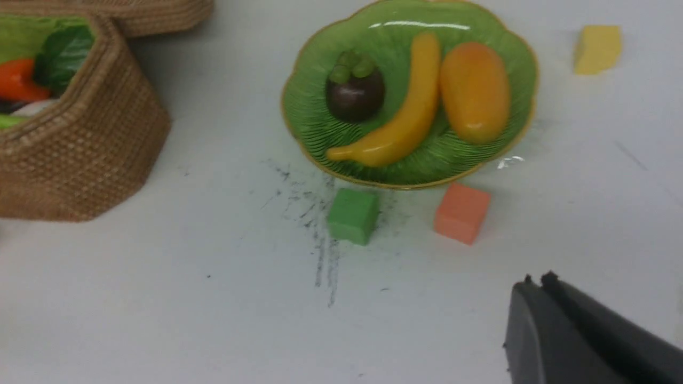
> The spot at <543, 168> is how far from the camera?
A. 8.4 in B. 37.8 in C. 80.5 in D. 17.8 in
D
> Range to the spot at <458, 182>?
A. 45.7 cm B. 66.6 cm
A
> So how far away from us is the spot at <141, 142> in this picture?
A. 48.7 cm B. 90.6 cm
A
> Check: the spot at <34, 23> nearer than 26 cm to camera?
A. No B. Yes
A
